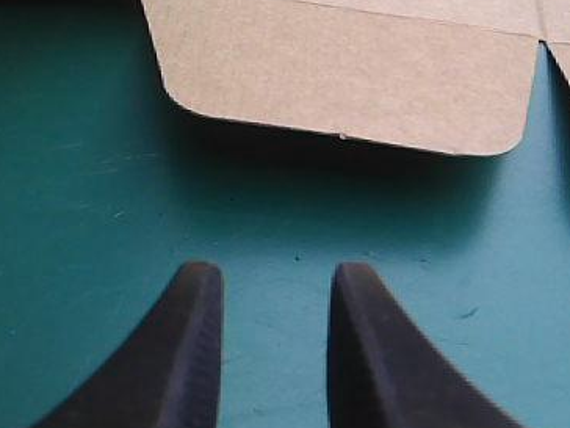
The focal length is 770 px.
depth from camera for the spot at 121,184
Use a full sentence.
Answer: The estimated depth of the spot at 121,184 from the camera is 29.3 centimetres.
Tell me the distance from the viewpoint to the spot at 14,181. Use a full sentence.
Answer: In camera coordinates, the spot at 14,181 has a depth of 29.4 centimetres.
When you look at this photo, can you tell me which of the two, the spot at 35,46 or the spot at 72,378, is positioned farther away from the camera that took it? Use a full sentence.
Answer: Between the spot at 35,46 and the spot at 72,378, the greater distance from the camera belongs to the spot at 35,46.
distance from camera to the spot at 99,119? Use a full sentence.
Answer: In this image, the depth of the spot at 99,119 is roughly 30.9 centimetres.
Which is closer to where the photo was taken from, the spot at 36,262 or the spot at 418,383? Use a full sentence.
Answer: Of the spot at 36,262 and the spot at 418,383, the lower depth value goes to the spot at 418,383.
How far is it from the spot at 418,383 over to the spot at 14,181? Use a full sentence.
Answer: The vector from the spot at 418,383 to the spot at 14,181 has a length of 23.8 centimetres.
